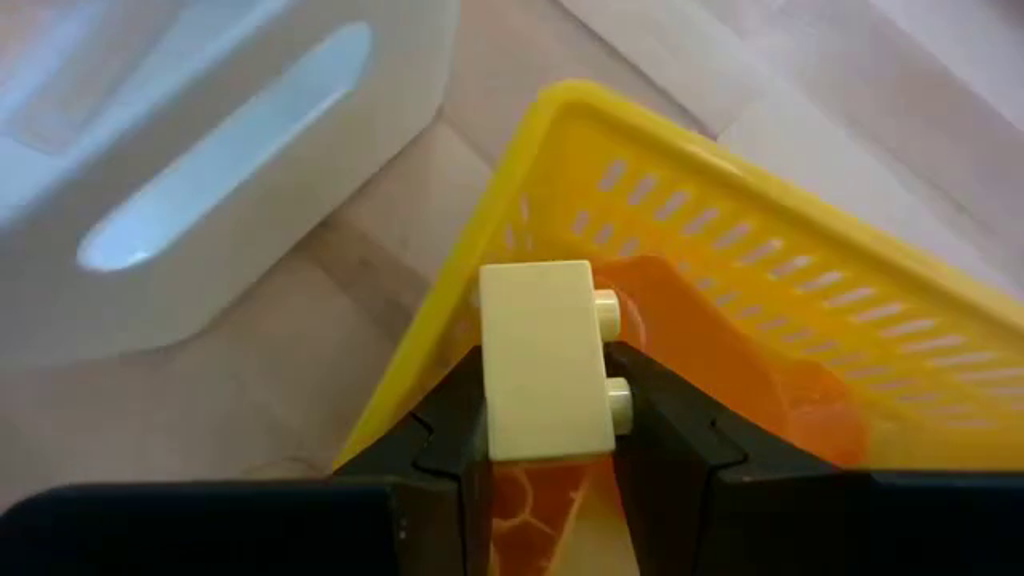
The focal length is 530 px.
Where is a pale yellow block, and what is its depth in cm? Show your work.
Position in the image: (546, 389)
Edges: (538, 263), (553, 456)
Apparent size = sqrt((553 - 538)^2 + (456 - 263)^2) = 194 px
Actual size: about 3.1 cm
Distance from the camera = focal length * actual size / apparent size = 530 * 3.1 / 194 = 8.5 cm
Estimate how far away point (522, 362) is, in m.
0.08
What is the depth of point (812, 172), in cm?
16.1
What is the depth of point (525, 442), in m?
0.08
